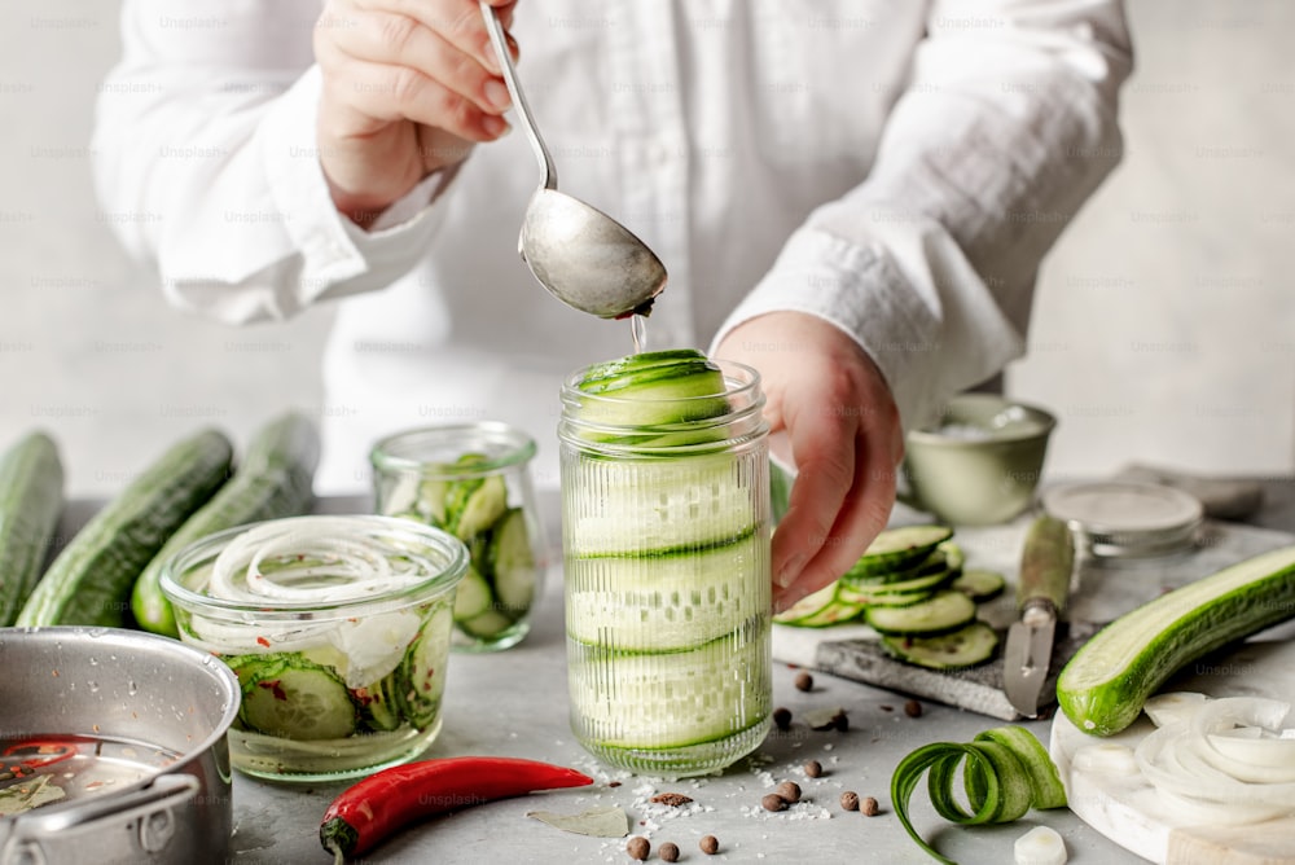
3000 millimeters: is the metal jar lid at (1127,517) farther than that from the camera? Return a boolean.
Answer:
False
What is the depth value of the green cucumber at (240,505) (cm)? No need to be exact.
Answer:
106 centimeters.
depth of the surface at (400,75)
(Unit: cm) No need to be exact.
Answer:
90 centimeters.
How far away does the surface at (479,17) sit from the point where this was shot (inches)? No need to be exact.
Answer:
34 inches.
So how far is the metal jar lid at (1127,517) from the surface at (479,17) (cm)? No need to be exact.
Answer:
46 centimeters.
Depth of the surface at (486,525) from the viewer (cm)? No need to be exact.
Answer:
98 centimeters.
